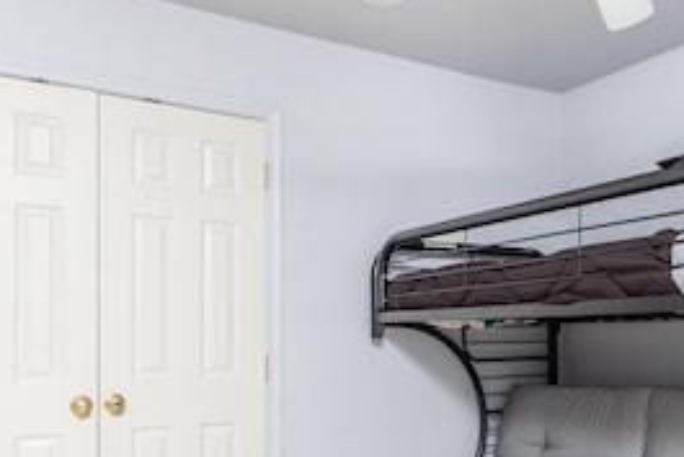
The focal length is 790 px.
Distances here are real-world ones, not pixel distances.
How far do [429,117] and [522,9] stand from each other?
0.80 meters

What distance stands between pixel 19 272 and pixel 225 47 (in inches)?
44.2

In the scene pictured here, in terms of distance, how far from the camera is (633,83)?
3.50 metres

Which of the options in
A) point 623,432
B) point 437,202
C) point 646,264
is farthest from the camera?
point 437,202

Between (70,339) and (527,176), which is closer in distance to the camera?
(70,339)

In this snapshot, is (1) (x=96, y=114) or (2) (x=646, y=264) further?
(1) (x=96, y=114)

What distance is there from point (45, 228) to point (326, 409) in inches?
48.5

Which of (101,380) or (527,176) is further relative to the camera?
(527,176)

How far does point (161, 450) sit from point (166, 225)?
2.71ft

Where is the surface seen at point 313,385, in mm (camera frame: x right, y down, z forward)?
(-103, 652, 3246)

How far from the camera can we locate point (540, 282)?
2397 mm

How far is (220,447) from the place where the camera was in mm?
3070

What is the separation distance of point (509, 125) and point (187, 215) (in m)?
1.63

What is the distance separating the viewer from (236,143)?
3.24 metres

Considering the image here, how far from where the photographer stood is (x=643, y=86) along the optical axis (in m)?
3.44

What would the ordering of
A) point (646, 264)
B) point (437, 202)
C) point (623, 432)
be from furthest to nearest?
point (437, 202), point (623, 432), point (646, 264)

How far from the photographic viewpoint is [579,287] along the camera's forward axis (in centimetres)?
221

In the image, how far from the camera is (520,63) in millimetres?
3557

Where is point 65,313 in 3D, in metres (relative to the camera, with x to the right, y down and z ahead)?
(-0.92, 0.31, 2.90)

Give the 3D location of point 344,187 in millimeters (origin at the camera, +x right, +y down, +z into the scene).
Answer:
(31, -165, 3411)

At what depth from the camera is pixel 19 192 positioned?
9.49 feet

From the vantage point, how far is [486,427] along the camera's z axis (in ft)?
11.5

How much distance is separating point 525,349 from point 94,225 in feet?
6.41
